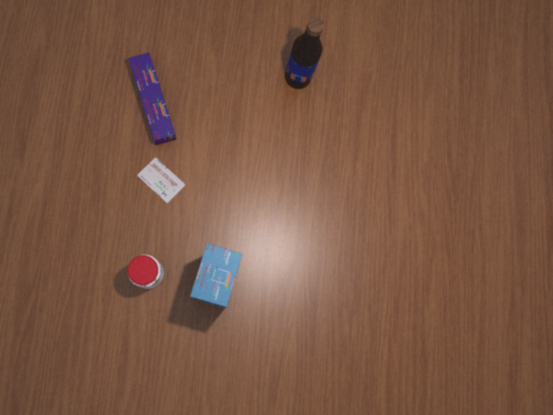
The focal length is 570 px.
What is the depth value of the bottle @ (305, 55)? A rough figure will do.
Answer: 1109 millimeters
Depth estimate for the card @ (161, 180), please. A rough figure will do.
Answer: 1188 millimeters
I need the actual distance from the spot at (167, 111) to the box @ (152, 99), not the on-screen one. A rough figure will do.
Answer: 41 millimeters
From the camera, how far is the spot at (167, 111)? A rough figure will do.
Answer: 1180 millimeters
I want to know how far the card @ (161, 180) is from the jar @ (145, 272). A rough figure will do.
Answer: 222 millimeters
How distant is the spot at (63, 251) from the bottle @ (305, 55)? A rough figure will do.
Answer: 614 millimeters
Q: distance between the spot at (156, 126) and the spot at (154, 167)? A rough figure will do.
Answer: 85 millimeters
